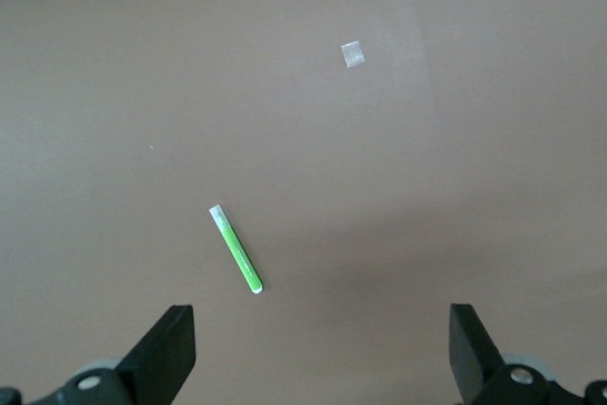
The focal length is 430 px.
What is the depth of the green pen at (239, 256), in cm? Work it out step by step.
Real span ≈ 13.2 cm
Endpoints: (213, 206), (259, 292)
Apparent span = √((259 − 213)² + (292 − 206)²) = 98 px
Depth = focal length × real span ÷ apparent span = 430 × 13.2 ÷ 98 = 57.9 cm
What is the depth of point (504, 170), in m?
0.557
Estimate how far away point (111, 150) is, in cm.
59.5
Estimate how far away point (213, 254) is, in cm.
59.4
